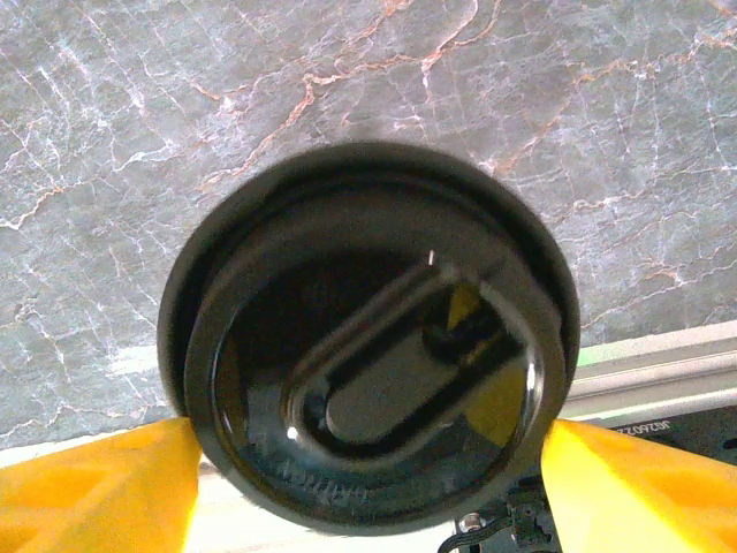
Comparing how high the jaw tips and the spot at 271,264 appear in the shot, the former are lower.
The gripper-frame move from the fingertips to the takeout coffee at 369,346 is 0.1 cm left, 2.5 cm up and 0.1 cm back.
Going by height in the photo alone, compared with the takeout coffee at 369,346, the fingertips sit lower.
